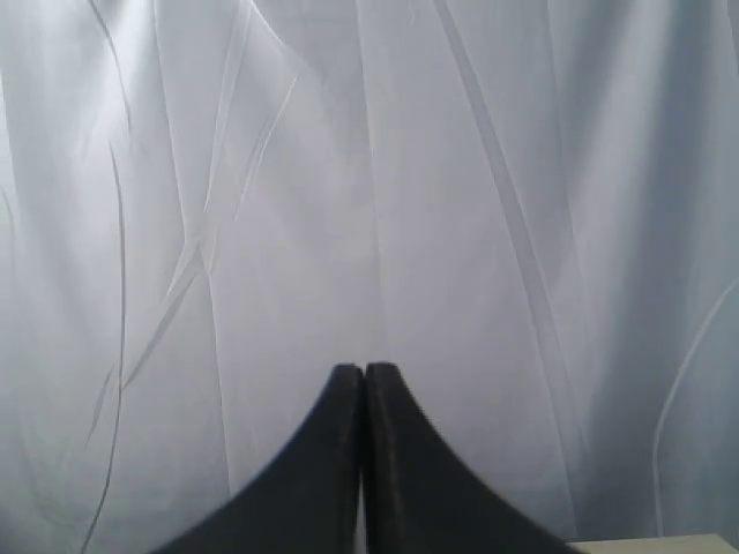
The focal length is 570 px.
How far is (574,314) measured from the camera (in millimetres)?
763

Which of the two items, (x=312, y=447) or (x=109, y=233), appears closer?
(x=312, y=447)

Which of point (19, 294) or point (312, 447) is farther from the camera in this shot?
point (19, 294)

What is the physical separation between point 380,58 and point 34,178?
19.07 inches

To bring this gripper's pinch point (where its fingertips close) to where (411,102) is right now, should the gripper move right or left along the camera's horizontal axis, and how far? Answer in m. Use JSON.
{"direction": "right", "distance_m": 0.058}

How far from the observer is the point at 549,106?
741 mm

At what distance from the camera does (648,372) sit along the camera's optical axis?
766 mm

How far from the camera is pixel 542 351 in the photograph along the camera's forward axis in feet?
2.516

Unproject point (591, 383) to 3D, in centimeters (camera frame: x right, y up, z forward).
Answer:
(30.1, -17.6, 76.9)

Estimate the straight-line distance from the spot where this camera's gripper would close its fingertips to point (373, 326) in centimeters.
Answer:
64.9

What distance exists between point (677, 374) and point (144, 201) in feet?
2.441

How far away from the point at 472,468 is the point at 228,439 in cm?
33.6

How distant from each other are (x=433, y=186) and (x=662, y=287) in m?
0.330

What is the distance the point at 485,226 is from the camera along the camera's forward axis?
755 millimetres

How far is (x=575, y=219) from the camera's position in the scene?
2.472ft

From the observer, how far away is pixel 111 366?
0.784m

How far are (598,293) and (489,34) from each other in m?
0.368

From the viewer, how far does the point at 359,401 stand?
0.097m

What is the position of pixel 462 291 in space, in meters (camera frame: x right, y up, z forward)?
(0.127, -0.052, 0.762)

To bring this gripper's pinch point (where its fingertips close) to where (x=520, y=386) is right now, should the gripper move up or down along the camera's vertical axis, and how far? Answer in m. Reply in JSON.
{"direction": "down", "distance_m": 0.148}

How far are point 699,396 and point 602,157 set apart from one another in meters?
0.344

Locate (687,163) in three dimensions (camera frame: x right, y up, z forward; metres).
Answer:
(0.413, 0.115, 0.742)

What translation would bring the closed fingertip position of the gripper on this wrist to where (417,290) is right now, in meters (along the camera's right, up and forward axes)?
(0.067, -0.019, 0.641)

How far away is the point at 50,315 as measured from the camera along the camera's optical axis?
77.6 centimetres
